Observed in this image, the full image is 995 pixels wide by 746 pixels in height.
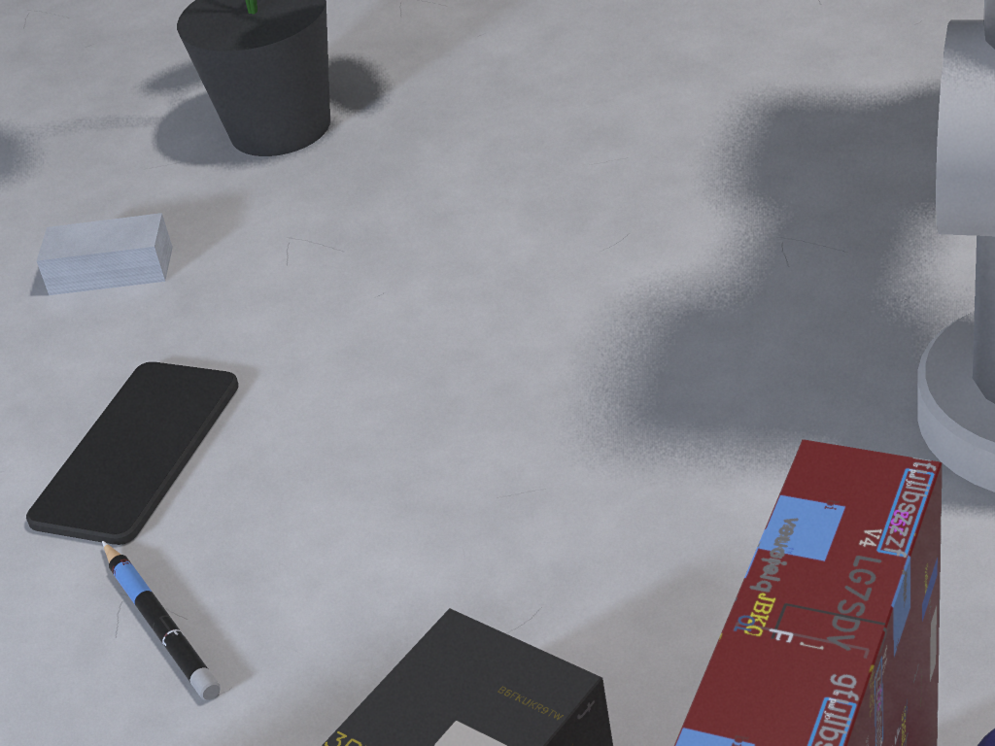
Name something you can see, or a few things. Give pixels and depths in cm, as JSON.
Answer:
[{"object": "marker", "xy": [162, 625], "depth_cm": 97.5}]

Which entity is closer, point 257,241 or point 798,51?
point 257,241

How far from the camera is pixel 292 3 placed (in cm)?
131.6

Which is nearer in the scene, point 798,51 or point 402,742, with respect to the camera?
point 402,742

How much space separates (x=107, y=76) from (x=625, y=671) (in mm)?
774

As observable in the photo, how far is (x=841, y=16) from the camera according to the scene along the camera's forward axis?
1387mm

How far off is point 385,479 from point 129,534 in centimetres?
14.7

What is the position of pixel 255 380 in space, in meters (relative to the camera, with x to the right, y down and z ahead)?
(-0.151, 0.005, 1.144)

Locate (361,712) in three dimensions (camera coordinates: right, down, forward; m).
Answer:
(-0.062, 0.156, 0.844)

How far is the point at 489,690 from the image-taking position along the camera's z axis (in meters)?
0.844

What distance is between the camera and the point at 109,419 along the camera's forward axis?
3.679 ft

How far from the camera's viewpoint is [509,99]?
4.465ft

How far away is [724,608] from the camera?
944mm

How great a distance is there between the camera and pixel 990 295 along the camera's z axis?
0.942m

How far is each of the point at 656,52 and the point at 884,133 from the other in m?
0.207

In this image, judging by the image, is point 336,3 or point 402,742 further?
point 336,3

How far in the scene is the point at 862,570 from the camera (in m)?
0.660

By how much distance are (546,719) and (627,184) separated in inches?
20.38
